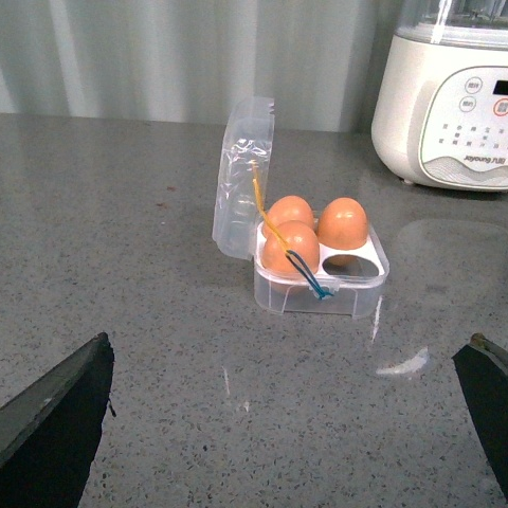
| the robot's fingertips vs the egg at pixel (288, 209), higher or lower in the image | lower |
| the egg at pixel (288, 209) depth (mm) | 337 |
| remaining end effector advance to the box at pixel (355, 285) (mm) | 173 |
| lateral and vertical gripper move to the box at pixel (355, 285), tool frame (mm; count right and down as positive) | [+68, +96] |
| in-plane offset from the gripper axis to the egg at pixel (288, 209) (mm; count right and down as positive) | [+25, +64] |
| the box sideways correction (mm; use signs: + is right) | +68 |
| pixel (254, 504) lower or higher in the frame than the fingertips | lower |
